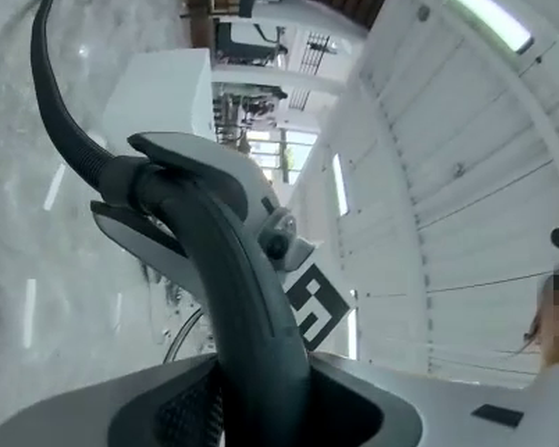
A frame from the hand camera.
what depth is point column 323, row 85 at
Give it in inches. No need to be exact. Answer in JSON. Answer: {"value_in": 137}
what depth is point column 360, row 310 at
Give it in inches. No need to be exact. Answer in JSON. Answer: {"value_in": 124}
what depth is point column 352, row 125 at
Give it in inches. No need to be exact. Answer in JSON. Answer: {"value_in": 152}
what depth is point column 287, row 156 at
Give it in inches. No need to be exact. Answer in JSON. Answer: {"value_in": 230}
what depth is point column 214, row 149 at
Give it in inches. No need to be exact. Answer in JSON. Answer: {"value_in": 5}
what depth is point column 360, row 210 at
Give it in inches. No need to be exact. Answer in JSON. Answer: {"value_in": 139}
